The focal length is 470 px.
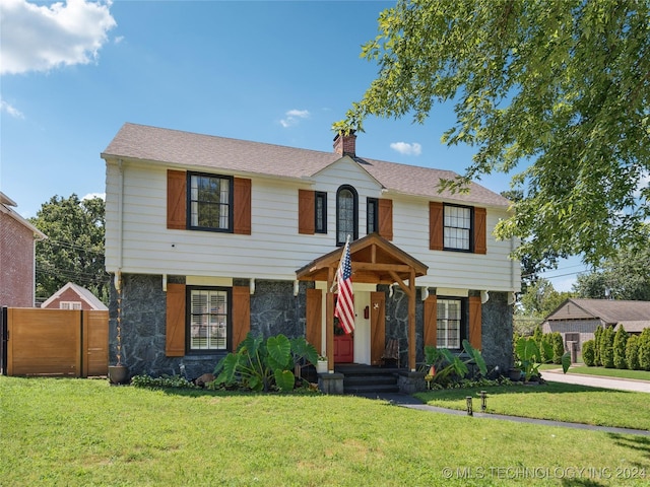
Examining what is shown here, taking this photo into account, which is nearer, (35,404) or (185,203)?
(35,404)

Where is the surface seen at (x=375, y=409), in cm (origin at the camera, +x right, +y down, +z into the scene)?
(91, 300, 846)

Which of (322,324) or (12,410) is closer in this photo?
(12,410)

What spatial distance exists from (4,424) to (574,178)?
28.6 ft

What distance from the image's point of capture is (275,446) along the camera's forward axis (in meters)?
5.95

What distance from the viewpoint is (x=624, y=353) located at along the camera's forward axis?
21922mm

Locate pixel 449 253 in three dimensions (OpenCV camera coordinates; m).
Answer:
(3.73, 0.29, 14.02)

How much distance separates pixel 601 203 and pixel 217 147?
393 inches

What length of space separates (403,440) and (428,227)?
8311 mm

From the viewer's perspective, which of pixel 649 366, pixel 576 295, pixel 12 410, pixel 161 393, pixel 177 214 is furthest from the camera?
pixel 576 295

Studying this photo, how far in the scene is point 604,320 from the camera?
27.1 metres

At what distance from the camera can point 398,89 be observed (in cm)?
646

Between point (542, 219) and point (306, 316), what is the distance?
690 centimetres

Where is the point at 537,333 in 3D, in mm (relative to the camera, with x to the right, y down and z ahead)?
(11955, 5050, 26297)

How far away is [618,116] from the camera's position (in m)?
6.09

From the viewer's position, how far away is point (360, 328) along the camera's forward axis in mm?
13250

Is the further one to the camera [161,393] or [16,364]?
[16,364]

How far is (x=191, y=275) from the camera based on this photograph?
11.4 meters

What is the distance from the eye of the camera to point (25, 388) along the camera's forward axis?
934 cm

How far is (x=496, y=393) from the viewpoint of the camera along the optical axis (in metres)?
11.3

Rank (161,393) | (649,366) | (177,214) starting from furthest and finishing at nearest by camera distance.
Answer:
(649,366)
(177,214)
(161,393)

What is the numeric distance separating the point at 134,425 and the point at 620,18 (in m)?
8.36

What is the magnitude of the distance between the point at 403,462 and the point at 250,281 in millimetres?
7091
